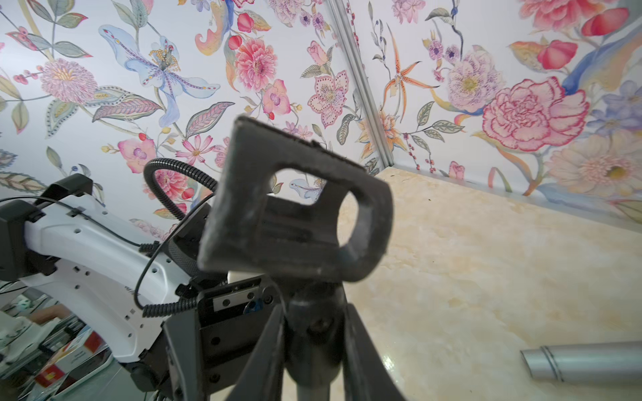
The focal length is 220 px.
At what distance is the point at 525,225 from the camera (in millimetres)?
415

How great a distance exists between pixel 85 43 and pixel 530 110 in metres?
0.965

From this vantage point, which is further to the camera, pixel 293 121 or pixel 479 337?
pixel 293 121

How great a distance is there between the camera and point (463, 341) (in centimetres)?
32.2

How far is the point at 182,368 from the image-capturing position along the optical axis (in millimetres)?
126

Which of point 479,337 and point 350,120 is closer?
point 479,337

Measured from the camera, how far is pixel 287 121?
723 mm

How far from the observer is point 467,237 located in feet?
1.476

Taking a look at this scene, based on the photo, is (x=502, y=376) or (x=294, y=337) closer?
(x=294, y=337)

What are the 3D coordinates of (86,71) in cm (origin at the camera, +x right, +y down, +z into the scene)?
(-55.6, -27.6, 54.9)

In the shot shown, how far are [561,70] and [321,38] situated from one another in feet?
1.870

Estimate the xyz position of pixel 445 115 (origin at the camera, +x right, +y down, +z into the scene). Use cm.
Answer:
(32.9, -17.9, 55.8)

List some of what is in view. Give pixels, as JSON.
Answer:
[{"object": "U-shaped clip", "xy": [295, 215]}, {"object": "silver microphone", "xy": [583, 361]}]

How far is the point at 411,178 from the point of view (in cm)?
69.7

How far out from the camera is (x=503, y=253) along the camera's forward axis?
1.296ft

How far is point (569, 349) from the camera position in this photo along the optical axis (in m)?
0.248

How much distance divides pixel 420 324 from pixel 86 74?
889 millimetres

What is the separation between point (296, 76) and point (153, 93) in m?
0.399
